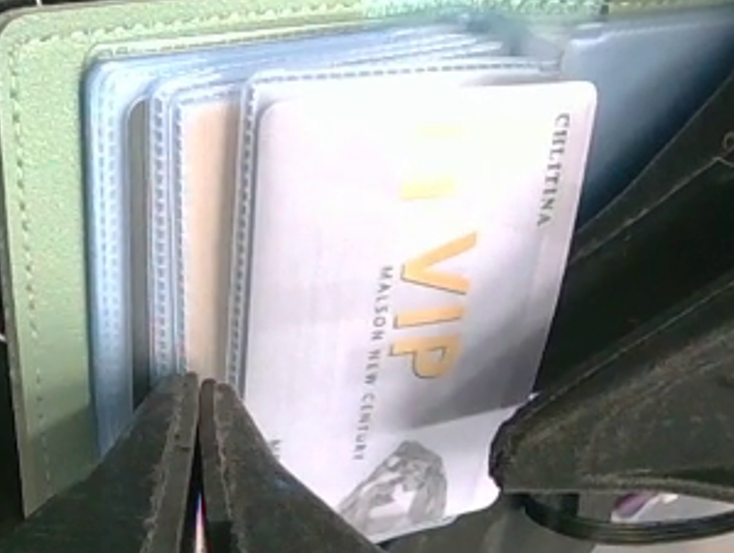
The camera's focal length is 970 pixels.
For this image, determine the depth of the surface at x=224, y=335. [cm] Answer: Its depth is about 14.4 cm.
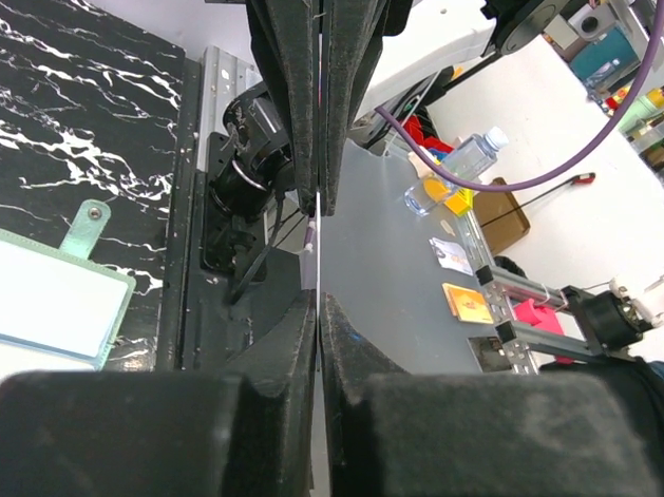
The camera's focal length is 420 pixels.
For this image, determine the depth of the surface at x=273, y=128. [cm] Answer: Its depth is about 36.3 cm.
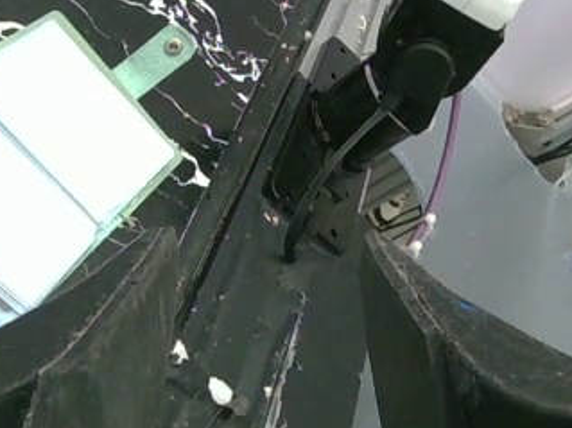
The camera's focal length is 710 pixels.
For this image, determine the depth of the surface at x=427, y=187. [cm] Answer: Its depth is about 58.3 cm.
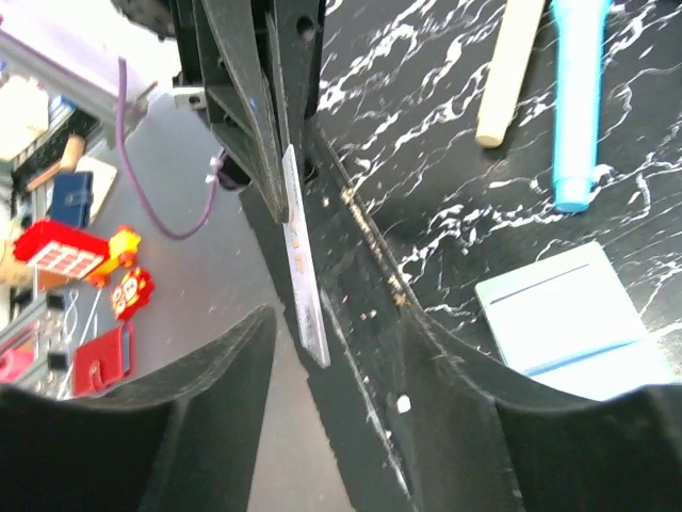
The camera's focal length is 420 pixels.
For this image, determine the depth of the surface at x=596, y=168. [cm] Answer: Its depth is about 35.8 cm.
